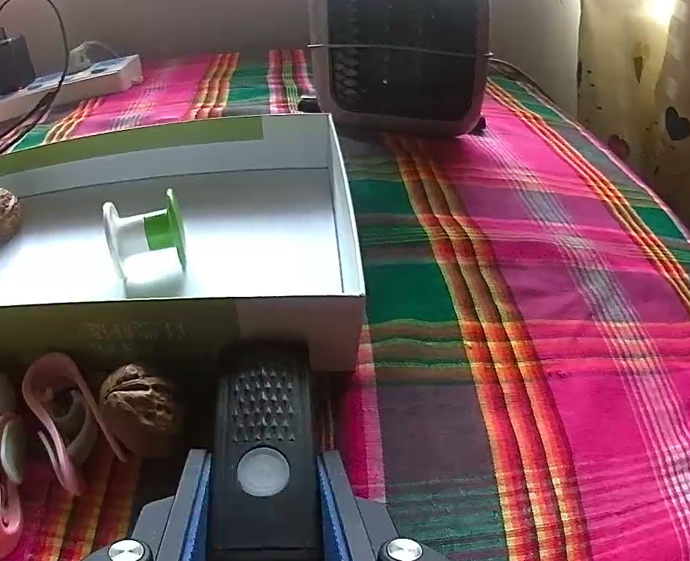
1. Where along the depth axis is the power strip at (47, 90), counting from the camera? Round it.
39 cm
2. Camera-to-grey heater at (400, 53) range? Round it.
27 cm
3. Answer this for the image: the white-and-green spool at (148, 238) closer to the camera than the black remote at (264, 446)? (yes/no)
no
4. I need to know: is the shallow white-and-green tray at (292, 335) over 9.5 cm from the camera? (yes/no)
yes
